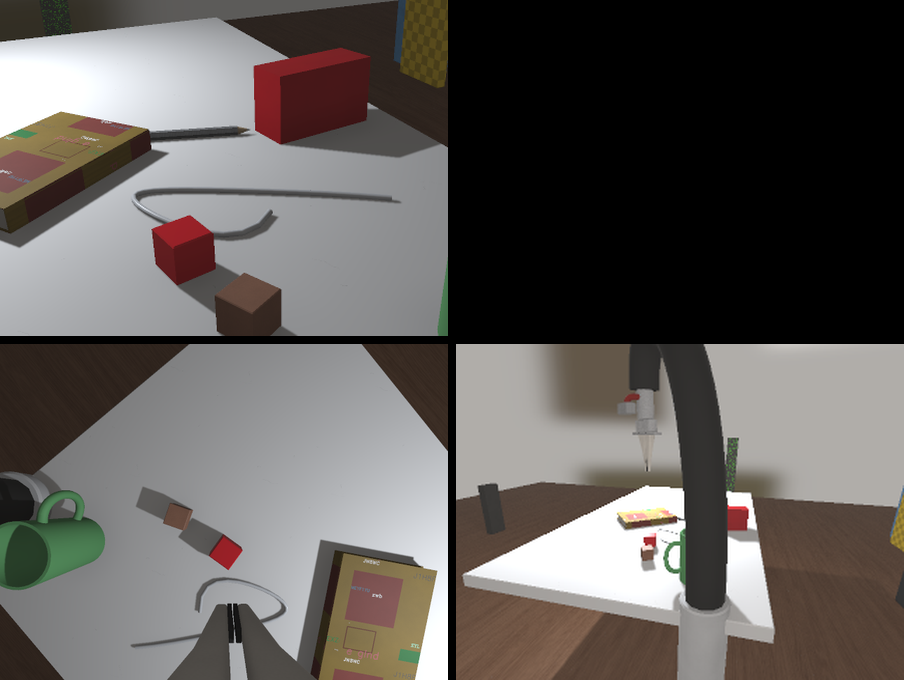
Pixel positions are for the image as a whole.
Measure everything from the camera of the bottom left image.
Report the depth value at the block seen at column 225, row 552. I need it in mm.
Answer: 305
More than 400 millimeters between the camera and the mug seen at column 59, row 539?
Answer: Nope.
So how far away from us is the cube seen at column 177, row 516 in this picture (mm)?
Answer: 308
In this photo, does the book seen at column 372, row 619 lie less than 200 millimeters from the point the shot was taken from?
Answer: Nope.
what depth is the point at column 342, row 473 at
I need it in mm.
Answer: 335
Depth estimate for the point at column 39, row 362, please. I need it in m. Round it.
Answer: 1.13
